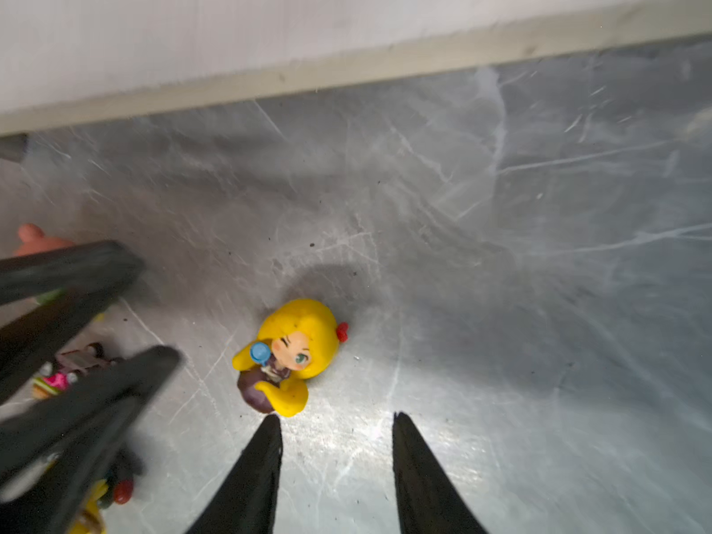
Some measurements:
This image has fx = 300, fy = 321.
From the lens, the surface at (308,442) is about 6.5 inches away.
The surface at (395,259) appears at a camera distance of 6.2 inches.
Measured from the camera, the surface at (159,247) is 7.6 inches away.
